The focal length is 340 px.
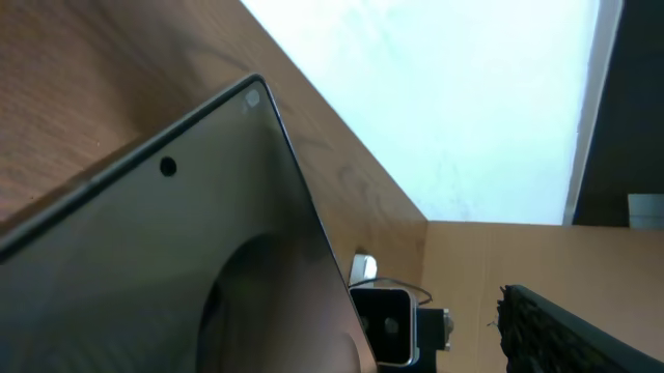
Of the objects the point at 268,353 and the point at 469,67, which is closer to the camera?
the point at 268,353

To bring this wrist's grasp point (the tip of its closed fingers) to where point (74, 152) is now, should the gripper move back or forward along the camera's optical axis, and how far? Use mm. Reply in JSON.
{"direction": "forward", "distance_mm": 161}

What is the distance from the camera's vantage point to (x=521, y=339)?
0.301 ft

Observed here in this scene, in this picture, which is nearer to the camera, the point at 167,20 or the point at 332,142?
the point at 167,20

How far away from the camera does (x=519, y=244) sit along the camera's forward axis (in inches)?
36.42

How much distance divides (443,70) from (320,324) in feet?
1.382

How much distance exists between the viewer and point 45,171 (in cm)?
24.1

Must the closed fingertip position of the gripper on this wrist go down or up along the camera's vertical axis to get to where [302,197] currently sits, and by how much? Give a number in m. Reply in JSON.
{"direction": "up", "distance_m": 0.031}

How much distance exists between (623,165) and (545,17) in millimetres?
480

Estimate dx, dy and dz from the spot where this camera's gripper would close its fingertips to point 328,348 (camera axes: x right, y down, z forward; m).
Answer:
(-0.001, 0.021, 0.018)

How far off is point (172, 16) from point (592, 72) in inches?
19.19

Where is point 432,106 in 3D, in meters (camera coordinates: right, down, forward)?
(0.152, -0.126, 0.525)

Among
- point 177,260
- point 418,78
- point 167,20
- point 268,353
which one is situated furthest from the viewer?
point 418,78

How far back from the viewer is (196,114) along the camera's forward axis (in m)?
0.067

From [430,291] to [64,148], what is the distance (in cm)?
94.1

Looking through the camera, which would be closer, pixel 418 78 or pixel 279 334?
pixel 279 334

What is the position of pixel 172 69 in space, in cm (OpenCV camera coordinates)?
(-15.7, -11.4, 32.5)

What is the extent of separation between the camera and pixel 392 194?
2.714 ft

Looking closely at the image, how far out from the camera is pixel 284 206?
9.0 centimetres

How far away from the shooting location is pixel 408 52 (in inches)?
16.89

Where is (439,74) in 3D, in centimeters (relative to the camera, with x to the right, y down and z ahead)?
(14.2, -15.3, 45.5)

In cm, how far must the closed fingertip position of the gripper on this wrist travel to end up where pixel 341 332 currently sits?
3.3

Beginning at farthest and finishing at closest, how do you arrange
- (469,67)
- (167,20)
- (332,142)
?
(332,142)
(469,67)
(167,20)

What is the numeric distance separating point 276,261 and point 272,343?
0.069 ft

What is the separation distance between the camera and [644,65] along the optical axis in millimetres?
429

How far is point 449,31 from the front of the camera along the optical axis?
15.21 inches

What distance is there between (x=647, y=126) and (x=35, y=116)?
779 mm
